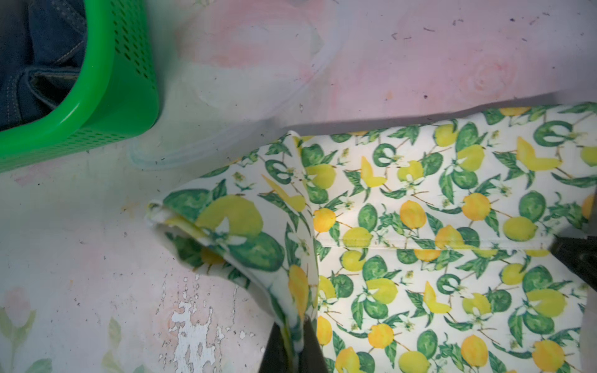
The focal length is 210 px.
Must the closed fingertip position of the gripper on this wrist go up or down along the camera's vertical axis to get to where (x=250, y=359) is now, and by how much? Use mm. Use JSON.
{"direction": "down", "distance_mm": 107}

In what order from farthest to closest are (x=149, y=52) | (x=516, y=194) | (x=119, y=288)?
(x=119, y=288), (x=149, y=52), (x=516, y=194)

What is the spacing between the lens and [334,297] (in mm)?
199

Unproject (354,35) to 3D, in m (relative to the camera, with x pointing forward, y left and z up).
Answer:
(0.206, -0.060, 0.147)

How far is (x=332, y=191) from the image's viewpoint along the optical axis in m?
0.191

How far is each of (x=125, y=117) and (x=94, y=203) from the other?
0.386 feet

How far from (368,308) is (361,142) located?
14.5cm

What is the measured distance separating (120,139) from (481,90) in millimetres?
354

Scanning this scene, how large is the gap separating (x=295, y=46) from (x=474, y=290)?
27.4 centimetres

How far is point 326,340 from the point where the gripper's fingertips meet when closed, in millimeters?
132

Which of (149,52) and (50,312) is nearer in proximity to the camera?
(149,52)

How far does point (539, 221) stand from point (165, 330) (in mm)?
356

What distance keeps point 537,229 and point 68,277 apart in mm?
479

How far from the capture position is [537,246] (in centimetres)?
17.9

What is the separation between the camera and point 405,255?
19.4cm

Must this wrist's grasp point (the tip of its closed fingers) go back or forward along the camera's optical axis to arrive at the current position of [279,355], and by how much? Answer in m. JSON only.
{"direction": "back", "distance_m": 0.026}

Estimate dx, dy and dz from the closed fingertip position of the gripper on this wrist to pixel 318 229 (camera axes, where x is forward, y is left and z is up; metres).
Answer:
(0.100, -0.023, 0.021)

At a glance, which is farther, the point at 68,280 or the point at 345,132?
the point at 68,280

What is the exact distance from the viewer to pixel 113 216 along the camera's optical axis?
234mm

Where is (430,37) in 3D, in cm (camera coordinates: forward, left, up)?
(19.7, -13.0, 14.0)

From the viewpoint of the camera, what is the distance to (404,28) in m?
0.200

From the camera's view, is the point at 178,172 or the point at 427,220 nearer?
the point at 427,220

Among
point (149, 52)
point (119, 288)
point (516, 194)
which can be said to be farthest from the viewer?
point (119, 288)

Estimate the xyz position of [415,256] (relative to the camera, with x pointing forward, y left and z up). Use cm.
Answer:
(19.3, -11.3, -5.3)

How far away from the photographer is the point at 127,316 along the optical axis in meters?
0.232

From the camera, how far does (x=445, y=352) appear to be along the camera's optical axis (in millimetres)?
188

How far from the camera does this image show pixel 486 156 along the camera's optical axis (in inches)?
7.06
